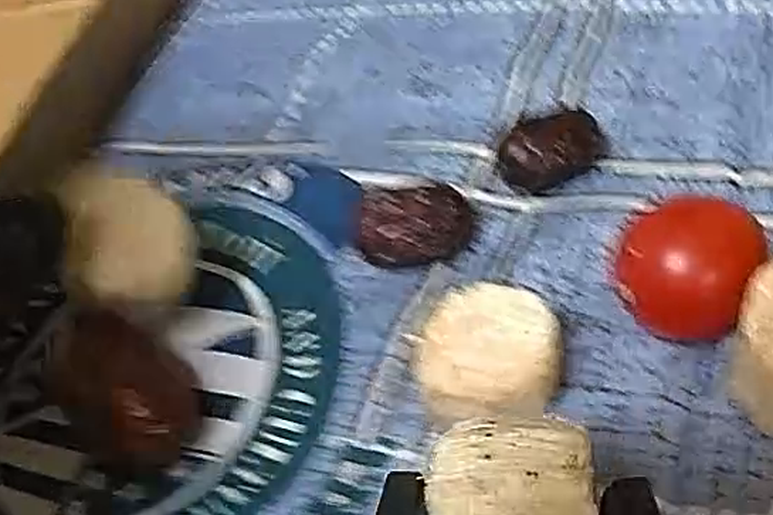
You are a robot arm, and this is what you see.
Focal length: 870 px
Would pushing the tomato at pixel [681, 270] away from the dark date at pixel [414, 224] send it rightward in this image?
Yes
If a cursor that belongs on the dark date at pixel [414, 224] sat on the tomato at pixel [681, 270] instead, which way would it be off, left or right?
Right
